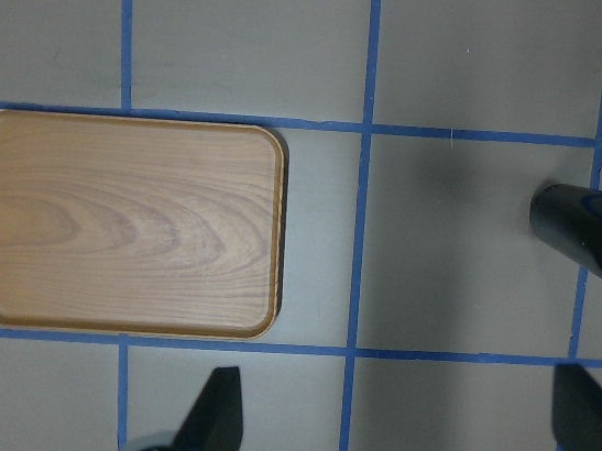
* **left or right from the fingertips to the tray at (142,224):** left
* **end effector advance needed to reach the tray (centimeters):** 36.3
